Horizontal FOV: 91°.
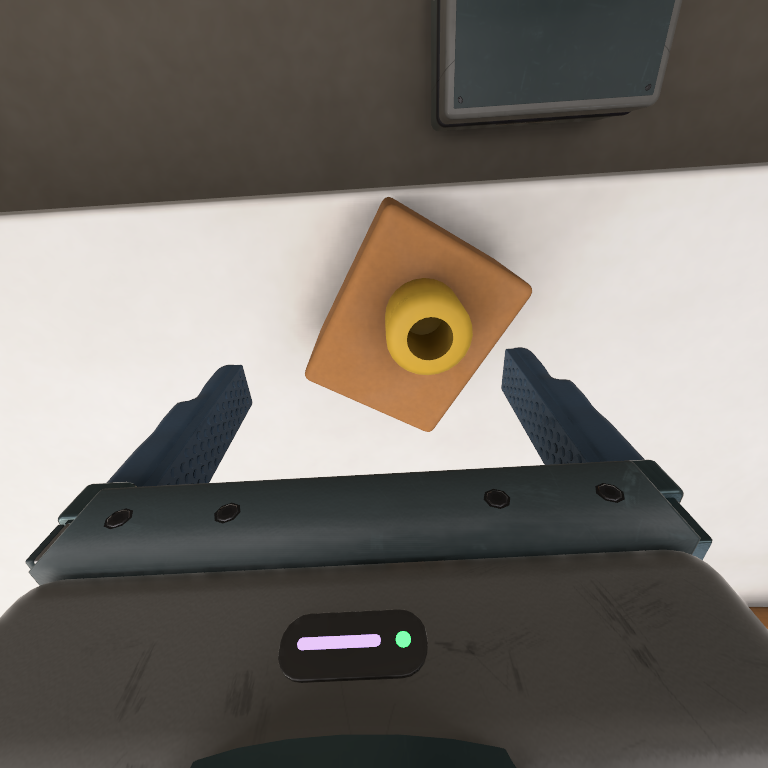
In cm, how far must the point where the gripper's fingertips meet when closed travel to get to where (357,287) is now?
18.1

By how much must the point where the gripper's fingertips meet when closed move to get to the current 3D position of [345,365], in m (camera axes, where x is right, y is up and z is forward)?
(-0.033, 0.015, 0.197)

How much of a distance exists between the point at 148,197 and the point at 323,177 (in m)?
0.49

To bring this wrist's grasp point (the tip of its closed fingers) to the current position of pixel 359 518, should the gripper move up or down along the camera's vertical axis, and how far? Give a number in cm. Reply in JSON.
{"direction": "down", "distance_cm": 2.7}

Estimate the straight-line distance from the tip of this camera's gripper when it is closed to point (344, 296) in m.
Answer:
0.19

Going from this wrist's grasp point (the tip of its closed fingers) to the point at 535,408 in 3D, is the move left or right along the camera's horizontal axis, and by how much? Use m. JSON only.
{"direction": "right", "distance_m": 0.055}

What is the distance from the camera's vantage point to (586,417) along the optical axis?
0.363 feet

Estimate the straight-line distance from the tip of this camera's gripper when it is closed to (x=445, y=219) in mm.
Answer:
320

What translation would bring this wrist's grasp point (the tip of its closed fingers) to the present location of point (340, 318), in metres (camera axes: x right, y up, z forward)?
(-0.035, 0.056, 0.175)

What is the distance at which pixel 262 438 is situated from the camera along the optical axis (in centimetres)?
56.2

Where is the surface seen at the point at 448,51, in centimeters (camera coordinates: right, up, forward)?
(12.2, 63.0, 71.1)

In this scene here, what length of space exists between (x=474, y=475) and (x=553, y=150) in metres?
1.21

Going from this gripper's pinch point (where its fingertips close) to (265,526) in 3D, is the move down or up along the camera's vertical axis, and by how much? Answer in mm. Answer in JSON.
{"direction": "down", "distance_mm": 29}

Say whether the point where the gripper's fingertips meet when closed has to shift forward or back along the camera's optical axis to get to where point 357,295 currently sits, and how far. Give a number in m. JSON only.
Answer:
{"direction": "forward", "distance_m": 0.164}

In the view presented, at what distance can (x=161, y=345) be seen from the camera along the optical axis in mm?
488

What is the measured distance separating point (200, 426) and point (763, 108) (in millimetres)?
1517

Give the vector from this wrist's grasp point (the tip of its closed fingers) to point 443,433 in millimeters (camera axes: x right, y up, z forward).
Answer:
(93, -77, 398)

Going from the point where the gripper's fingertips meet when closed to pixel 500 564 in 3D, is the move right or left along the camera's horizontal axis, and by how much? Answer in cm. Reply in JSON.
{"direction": "right", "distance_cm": 2.2}

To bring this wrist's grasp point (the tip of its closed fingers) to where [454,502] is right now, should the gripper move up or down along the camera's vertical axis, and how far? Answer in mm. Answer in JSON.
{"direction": "down", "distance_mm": 25}

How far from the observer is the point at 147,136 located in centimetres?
97.7
